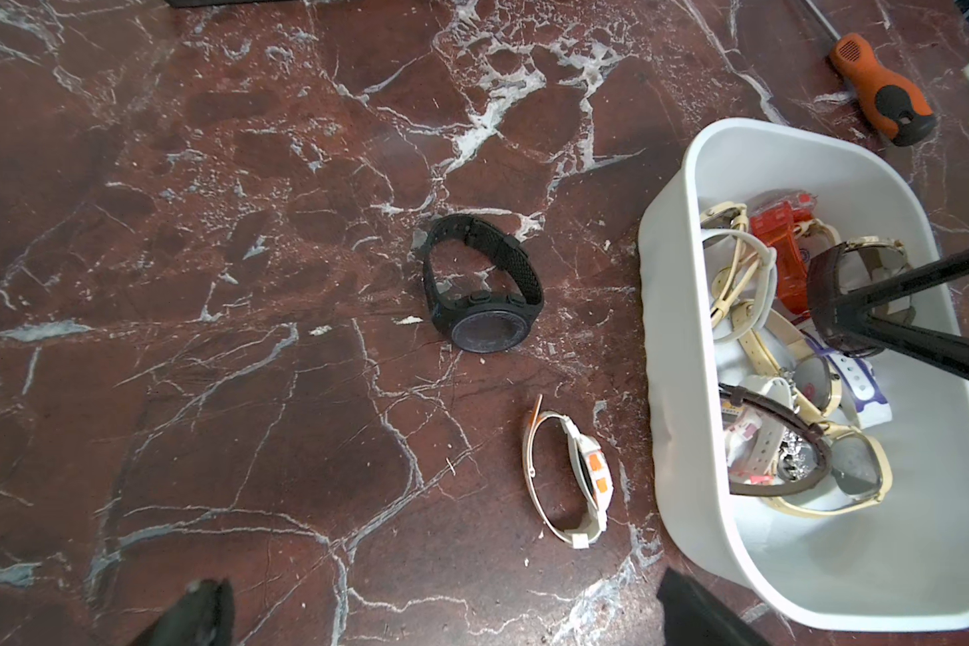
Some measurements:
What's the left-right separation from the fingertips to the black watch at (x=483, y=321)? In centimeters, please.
Seen from the wrist camera, the black watch at (x=483, y=321) is offset from the fingertips by 2.0 centimeters right.
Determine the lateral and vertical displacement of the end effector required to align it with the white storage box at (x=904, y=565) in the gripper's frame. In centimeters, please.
The in-plane displacement from the gripper axis to the white storage box at (x=904, y=565) amounts to 24.0 centimeters right and 11.4 centimeters down.
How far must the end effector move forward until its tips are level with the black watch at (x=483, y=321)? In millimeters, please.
Measured along the approach axis, the fingertips are short of the black watch at (x=483, y=321) by 145 millimeters.
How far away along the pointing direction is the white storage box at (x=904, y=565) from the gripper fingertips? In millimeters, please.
The remaining forward travel before the fingers are even with the white storage box at (x=904, y=565) is 96 millimeters.
